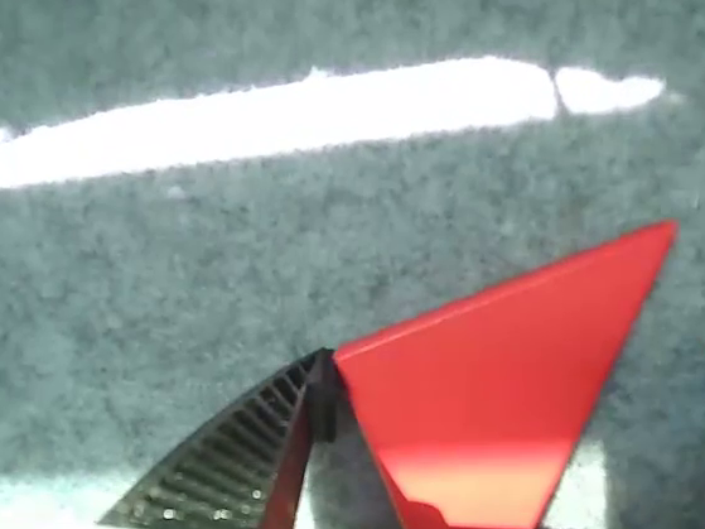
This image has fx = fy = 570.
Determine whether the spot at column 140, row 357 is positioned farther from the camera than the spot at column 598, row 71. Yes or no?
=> Yes.
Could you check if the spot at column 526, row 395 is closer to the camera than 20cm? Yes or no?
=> Yes.
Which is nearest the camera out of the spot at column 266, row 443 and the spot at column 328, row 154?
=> The spot at column 266, row 443 is the nearer one.
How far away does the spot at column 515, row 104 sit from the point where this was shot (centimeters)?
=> Maybe 10.9cm.
